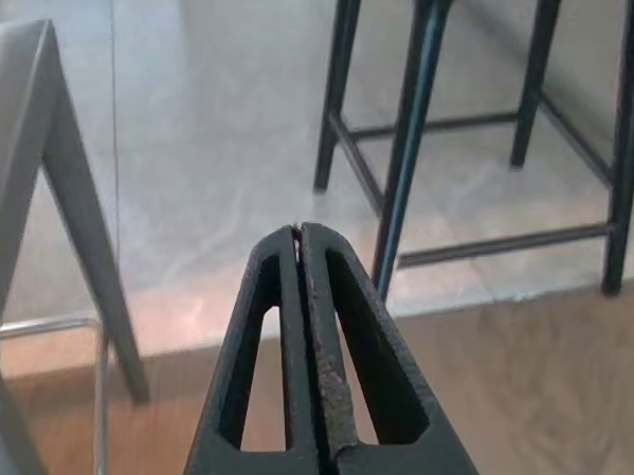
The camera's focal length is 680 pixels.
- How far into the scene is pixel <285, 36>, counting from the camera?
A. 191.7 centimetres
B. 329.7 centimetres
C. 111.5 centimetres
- A
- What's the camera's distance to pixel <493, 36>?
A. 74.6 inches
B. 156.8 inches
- A
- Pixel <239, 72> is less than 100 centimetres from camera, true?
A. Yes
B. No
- B
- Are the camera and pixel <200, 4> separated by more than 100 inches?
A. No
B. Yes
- A
